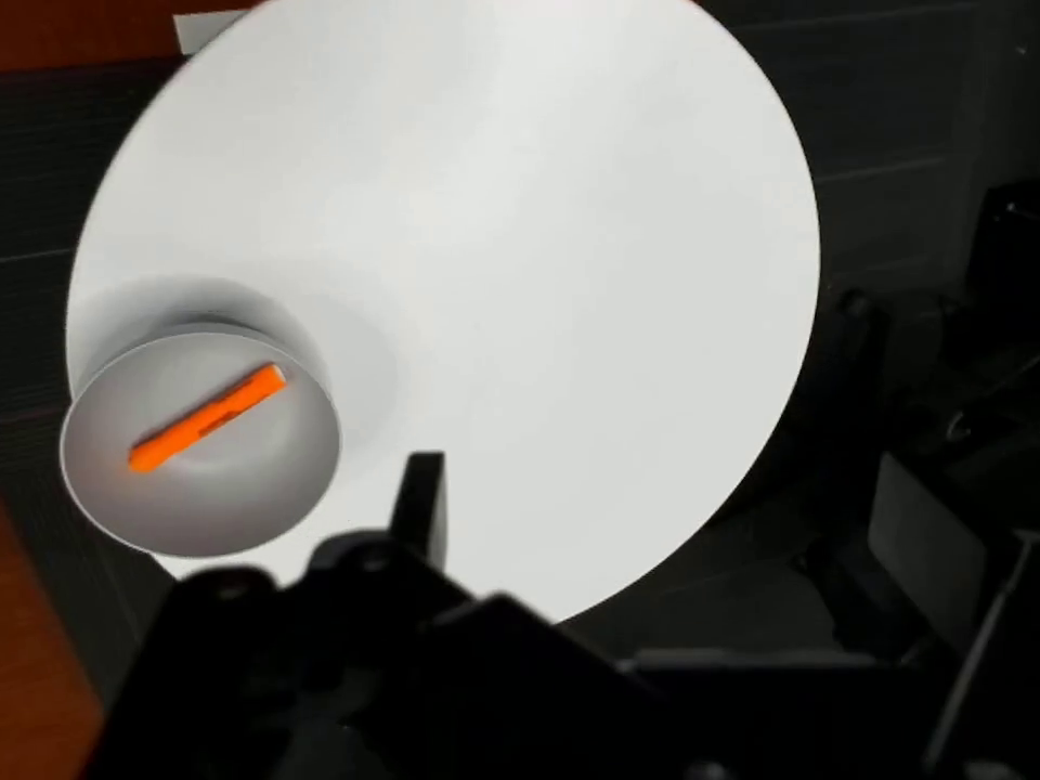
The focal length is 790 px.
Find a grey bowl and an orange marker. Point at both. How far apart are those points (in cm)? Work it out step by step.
Grey bowl: pixel (225, 496), depth: about 58.0 cm
Orange marker: pixel (264, 382), depth: about 53.9 cm
Gap across the image: about 9.2 cm
Depth gap = 58.0 - 53.9 = 4.1 cm
Total distance = sqrt(gap across the image^2 + depth gap^2) = sqrt(9.2^2 + 4.1^2) = 10.1 cm
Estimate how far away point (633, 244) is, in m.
0.623
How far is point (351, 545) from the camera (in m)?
0.116
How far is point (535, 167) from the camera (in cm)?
56.9
